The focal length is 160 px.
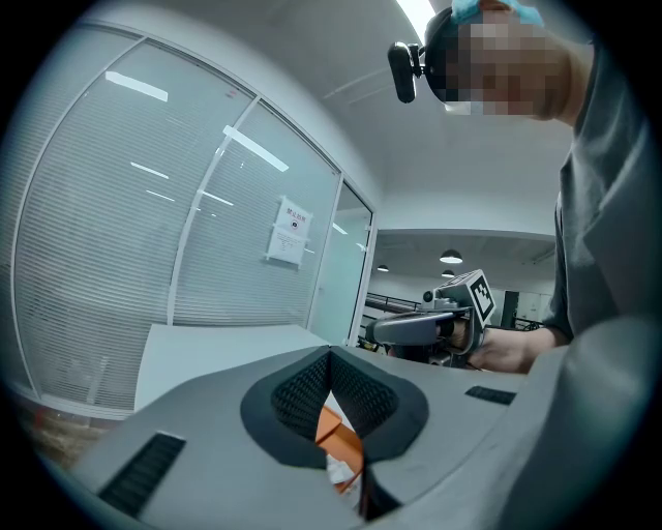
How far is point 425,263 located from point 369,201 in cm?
421.8

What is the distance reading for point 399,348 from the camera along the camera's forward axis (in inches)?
7.42

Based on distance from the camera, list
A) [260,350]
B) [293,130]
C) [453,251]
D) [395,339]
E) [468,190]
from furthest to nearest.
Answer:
[453,251] → [468,190] → [293,130] → [260,350] → [395,339]

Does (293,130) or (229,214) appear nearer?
(229,214)

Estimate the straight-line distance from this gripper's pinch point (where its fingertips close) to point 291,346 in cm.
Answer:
87.9

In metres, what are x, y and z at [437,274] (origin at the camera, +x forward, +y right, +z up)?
(4.970, 3.761, -0.361)

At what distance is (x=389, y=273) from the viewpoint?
225.98 inches

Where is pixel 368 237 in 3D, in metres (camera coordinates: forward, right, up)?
(2.292, 0.554, 0.410)

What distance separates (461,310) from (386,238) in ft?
18.221

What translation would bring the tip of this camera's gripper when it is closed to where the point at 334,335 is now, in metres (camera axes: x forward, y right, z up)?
(1.831, 0.028, -0.882)

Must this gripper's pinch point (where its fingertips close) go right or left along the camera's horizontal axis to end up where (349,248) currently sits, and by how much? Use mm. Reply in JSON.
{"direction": "right", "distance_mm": 212}

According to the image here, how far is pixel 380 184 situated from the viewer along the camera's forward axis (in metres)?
2.346

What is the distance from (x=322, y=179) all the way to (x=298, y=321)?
1359mm

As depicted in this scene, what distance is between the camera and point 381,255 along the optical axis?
5578 mm

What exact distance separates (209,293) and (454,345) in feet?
3.562

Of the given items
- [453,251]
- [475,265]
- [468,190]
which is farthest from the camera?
[475,265]

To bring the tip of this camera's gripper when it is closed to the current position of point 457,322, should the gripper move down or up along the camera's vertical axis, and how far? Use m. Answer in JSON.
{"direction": "down", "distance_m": 0.021}

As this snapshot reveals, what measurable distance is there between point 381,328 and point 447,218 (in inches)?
90.93

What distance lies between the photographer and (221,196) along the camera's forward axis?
78.3 cm

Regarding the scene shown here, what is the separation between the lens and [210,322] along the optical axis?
0.781 metres

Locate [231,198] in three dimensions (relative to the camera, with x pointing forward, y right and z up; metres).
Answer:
(0.827, -0.624, 0.413)

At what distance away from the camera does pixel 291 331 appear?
3.528ft

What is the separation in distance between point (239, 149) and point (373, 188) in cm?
191.6

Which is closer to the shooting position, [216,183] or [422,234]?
[216,183]

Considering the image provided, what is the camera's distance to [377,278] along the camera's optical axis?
19.479 feet

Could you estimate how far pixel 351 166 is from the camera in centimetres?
172.7

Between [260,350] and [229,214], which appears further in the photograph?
[229,214]
